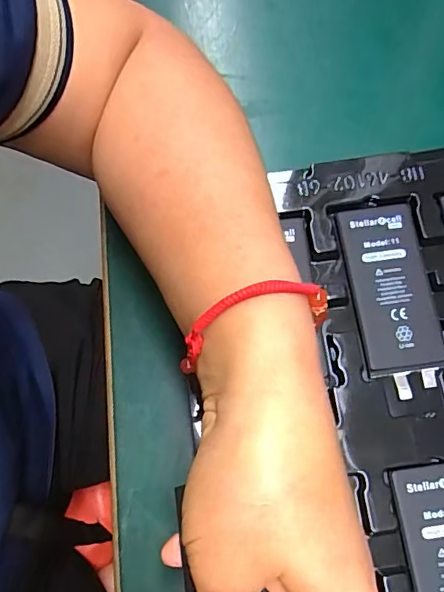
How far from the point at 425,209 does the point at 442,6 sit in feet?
0.73

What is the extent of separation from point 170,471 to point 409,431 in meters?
0.14

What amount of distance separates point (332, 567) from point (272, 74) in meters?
0.35

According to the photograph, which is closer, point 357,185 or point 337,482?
point 337,482

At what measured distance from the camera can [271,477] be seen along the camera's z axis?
150mm

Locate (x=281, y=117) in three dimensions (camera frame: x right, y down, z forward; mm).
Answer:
(46, -135, 402)

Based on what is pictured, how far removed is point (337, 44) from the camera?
397mm

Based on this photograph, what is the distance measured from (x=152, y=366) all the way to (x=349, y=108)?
24.4 cm

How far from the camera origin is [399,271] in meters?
0.28

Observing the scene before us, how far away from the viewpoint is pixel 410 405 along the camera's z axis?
0.26 metres

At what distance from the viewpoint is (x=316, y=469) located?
15.4 centimetres

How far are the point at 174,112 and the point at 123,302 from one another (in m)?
0.13

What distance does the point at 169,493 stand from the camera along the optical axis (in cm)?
29.4

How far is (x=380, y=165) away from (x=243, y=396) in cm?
20.0

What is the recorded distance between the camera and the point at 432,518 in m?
0.24

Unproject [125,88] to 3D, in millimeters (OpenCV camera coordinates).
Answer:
(-46, -98, 256)

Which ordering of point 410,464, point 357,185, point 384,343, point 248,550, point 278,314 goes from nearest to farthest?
point 248,550 → point 278,314 → point 410,464 → point 384,343 → point 357,185

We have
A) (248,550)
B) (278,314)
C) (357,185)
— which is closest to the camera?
(248,550)

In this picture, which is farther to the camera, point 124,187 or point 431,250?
point 431,250

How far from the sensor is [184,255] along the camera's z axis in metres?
0.21

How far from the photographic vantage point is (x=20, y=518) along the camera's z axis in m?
0.35

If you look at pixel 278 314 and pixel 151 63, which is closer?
pixel 278 314

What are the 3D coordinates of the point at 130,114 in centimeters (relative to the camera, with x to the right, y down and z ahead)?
(-4.2, -8.3, 24.8)
